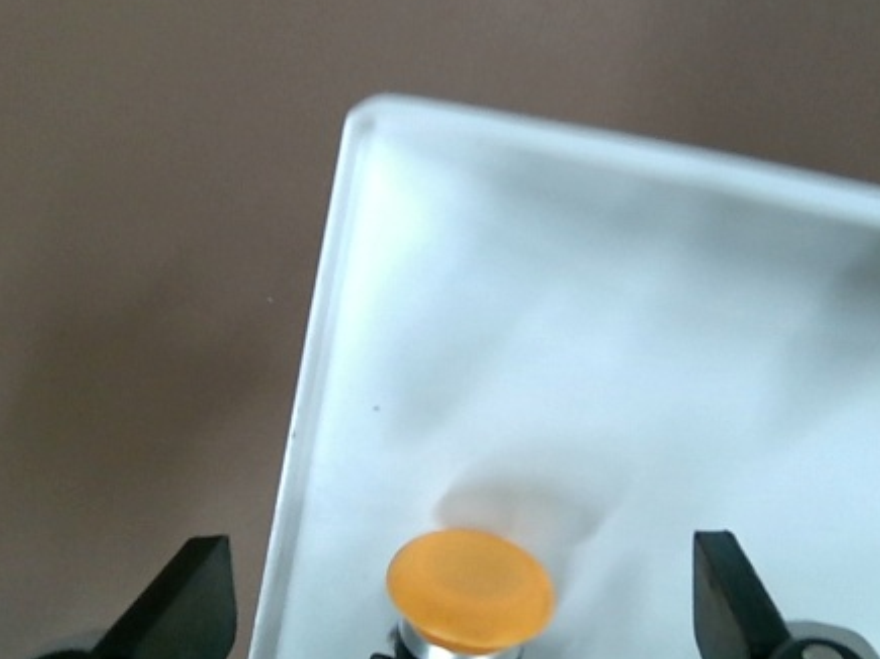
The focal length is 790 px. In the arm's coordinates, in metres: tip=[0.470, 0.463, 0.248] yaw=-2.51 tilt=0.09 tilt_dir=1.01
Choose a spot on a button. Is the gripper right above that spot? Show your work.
Button: at (472, 593)
Going straight down, the gripper lands at: (479, 483)
Error right in the picture ≈ 0.001 m
Error up in the picture ≈ -0.014 m
Picture right, in the arm's axes = (cos(yaw), sin(yaw)) = (cos(-2.51), sin(-2.51)) = (-0.807, -0.590)
Picture up, in the arm's axes = (-sin(yaw), cos(yaw)) = (0.590, -0.807)
Move = error right × picture right + error up × picture up = 0.001 × (-0.807, -0.590) + (-0.014) × (0.590, -0.807) = (-0.009, 0.011) m
New position = tip + move = (0.470, 0.463) + (-0.009, 0.011) = (0.461, 0.474) m
Distance to move = √((-0.009)² + 0.011²) = 0.014 m
Lined up (within 0.02 m)? 0.014 < 0.02, so yes
